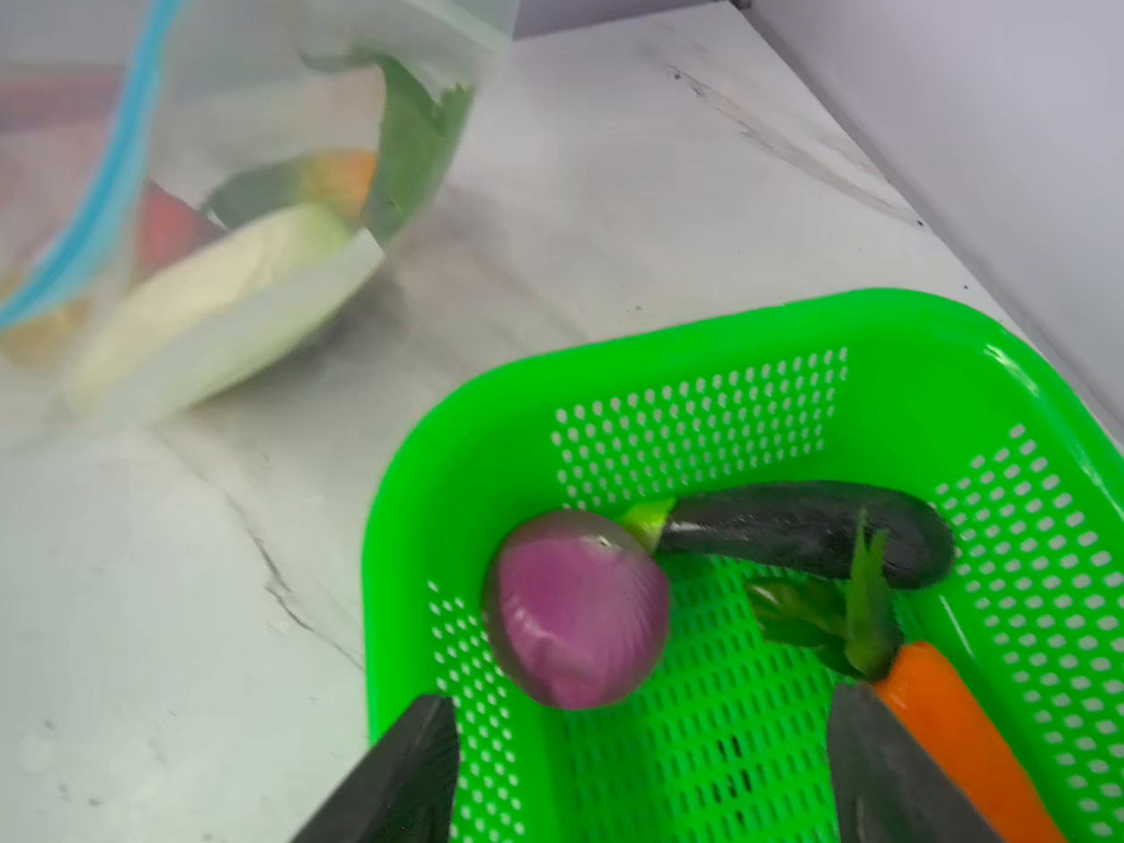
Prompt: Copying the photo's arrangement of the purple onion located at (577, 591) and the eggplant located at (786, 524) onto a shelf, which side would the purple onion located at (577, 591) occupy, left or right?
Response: Left.

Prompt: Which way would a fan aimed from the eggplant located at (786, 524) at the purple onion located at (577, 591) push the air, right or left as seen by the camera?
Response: Left.

